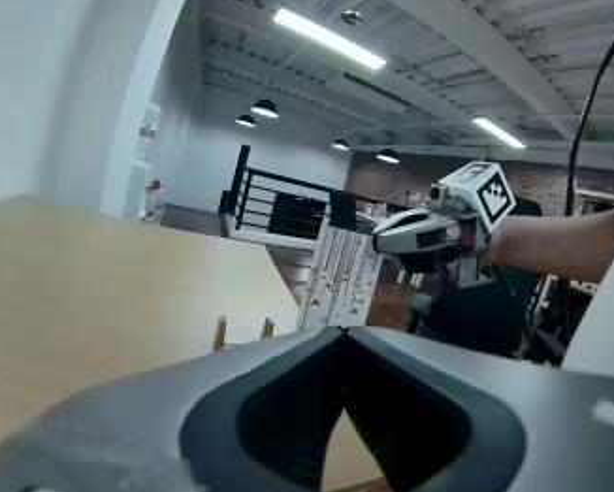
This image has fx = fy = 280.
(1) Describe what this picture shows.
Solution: A wrist or hand-held gripper camera looks past a light wooden table in a large industrial-style room, where a person's arm holds out another gripper device with a marker cube on it.
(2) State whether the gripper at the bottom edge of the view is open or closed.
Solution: Closed, with its tips together.
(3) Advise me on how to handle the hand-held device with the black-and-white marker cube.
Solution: Hold it firmly, keeping the marker uncovered.
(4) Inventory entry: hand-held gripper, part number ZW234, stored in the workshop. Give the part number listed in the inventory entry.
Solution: The part number is ZW234.
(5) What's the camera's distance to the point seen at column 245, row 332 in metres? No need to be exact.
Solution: ~0.6 metres
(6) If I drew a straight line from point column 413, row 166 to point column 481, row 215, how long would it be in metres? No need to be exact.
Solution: ~5.2 metres
